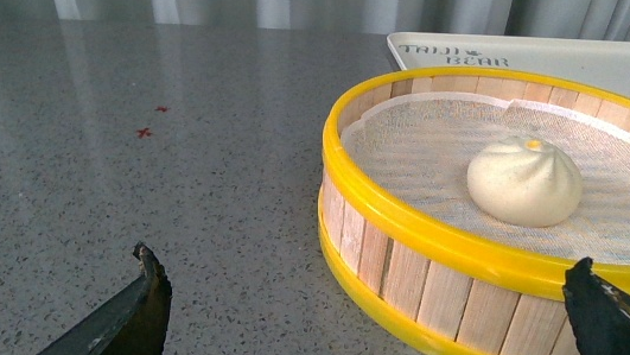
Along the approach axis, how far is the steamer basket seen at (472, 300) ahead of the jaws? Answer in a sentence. Looking down the gripper's axis, the fingertips are behind the steamer basket seen at (472, 300) by 6.0 cm.
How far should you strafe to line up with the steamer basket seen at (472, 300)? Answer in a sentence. The lateral offset of the steamer basket seen at (472, 300) from the gripper fingertips is 5.0 cm right.
